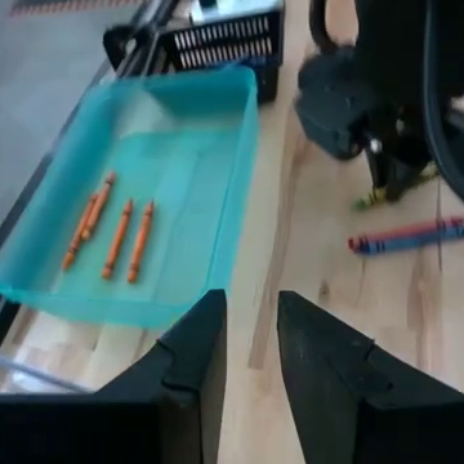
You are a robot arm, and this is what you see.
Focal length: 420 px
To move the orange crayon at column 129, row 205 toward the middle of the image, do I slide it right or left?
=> right
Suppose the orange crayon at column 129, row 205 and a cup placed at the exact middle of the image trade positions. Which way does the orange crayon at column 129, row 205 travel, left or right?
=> right
